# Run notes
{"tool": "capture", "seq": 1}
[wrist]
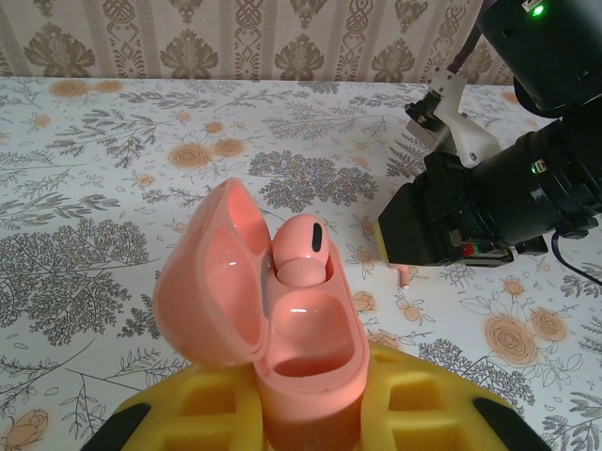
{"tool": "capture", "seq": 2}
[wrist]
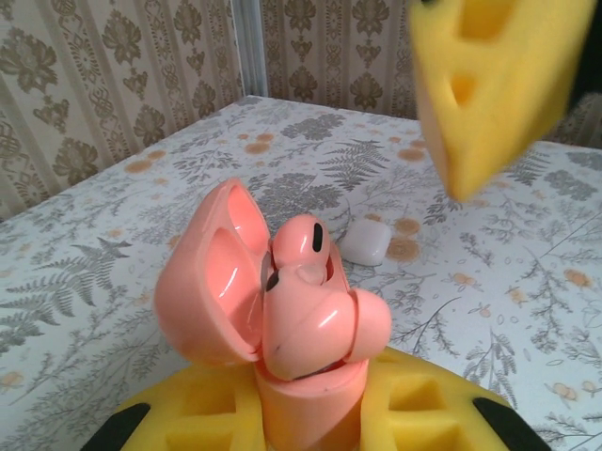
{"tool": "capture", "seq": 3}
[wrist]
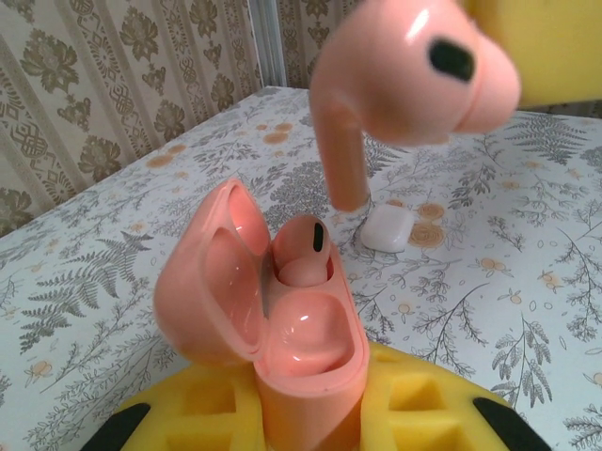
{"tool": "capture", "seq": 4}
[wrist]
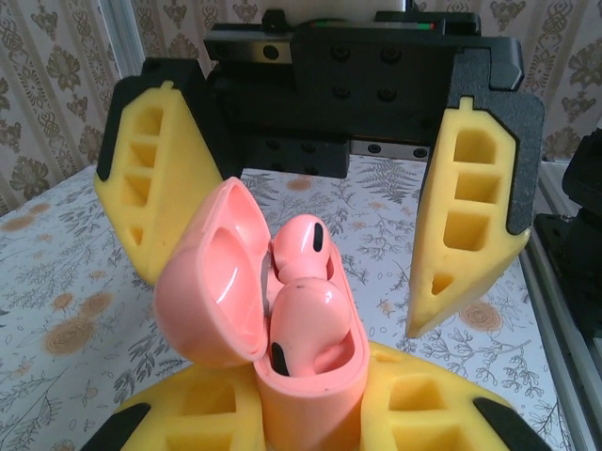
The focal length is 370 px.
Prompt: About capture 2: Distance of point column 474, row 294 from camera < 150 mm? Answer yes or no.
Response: no

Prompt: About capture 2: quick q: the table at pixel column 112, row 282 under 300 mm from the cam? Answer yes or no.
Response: no

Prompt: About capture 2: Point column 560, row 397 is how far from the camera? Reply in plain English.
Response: The picture puts point column 560, row 397 at a depth of 251 mm.

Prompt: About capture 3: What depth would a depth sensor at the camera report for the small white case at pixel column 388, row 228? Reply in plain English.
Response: The range from the camera to the small white case at pixel column 388, row 228 is 352 mm.

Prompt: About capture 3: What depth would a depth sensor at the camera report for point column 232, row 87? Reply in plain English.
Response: The camera's distance to point column 232, row 87 comes out to 738 mm.

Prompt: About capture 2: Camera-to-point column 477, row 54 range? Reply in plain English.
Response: Measured from the camera, point column 477, row 54 is 63 mm away.

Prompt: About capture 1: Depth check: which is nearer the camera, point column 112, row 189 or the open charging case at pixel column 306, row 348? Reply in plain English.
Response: Comparing point column 112, row 189 and the open charging case at pixel column 306, row 348, the smaller distance from the camera belongs to the open charging case at pixel column 306, row 348.

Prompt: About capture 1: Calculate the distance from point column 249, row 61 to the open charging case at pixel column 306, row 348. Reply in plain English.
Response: The segment joining point column 249, row 61 and the open charging case at pixel column 306, row 348 has a length of 475 mm.

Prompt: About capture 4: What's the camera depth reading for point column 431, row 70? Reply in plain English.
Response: In camera coordinates, point column 431, row 70 has a depth of 117 mm.

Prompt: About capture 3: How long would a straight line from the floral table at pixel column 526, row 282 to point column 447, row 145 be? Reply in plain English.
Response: The estimated distance from point column 447, row 145 to the floral table at pixel column 526, row 282 is 254 mm.

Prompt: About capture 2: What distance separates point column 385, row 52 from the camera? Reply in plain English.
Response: The distance between the lens and point column 385, row 52 is 660 mm.

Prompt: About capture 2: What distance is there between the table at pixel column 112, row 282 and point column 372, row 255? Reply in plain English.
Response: A straight line from the table at pixel column 112, row 282 to point column 372, row 255 would be 256 mm long.

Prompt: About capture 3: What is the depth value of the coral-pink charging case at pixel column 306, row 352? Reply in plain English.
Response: The range from the camera to the coral-pink charging case at pixel column 306, row 352 is 69 mm.

